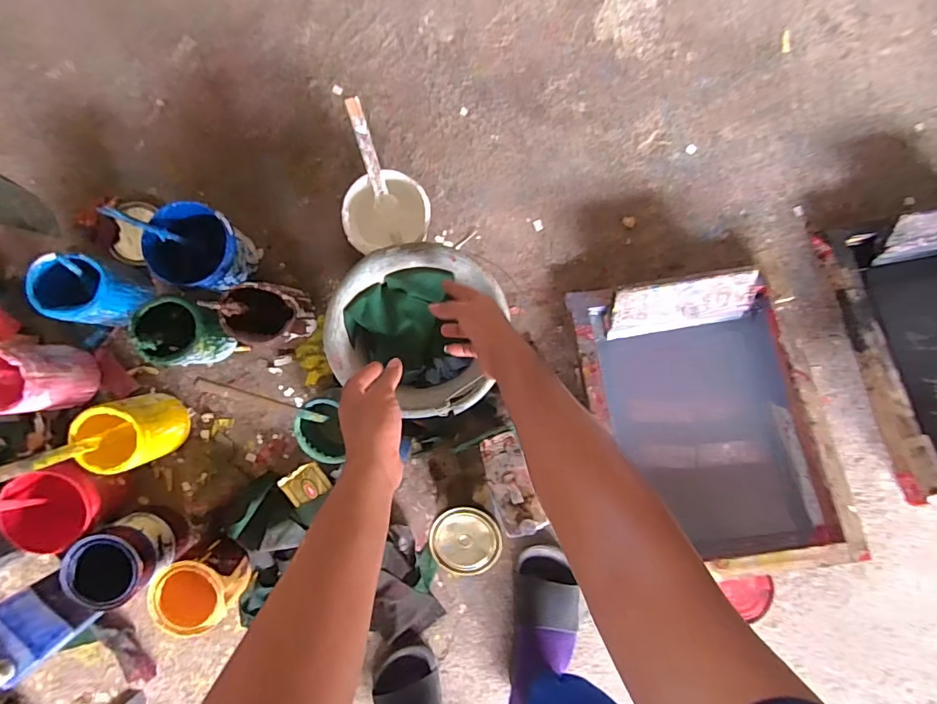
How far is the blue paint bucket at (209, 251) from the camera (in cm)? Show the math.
Edge pixels: (142, 251), (261, 251)
Real span ~ 19.2 cm
Apparent span = 261 - 142 = 119 px
Focal length ~ 480 px
Distance from the camera = focal length * real span / apparent span = 480 * 19.2 / 119 = 77.4 cm
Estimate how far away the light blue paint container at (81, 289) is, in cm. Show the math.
Edge pixels: (23, 281), (153, 298)
Real span ~ 20.5 cm
Apparent span = sqrt((153 - 23)**2 + (298 - 281)**2) = 131 px
Distance from the camera = focal length * real span / apparent span = 480 * 20.5 / 131 = 75.1 cm
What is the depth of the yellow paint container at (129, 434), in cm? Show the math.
Edge pixels: (67, 443), (189, 411)
Real span ~ 20.0 cm
Apparent span = sqrt((189 - 67)**2 + (443 - 411)**2) = 126 px
Distance from the camera = focal length * real span / apparent span = 480 * 20.0 / 126 = 76.2 cm
